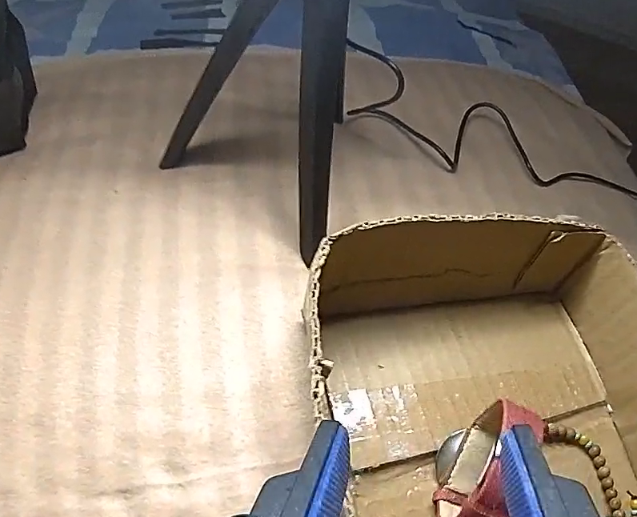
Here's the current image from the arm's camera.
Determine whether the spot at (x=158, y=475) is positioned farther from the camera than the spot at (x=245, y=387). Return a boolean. False
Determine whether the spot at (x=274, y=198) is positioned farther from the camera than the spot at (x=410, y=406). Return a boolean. True
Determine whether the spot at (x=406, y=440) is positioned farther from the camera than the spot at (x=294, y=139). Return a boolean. False
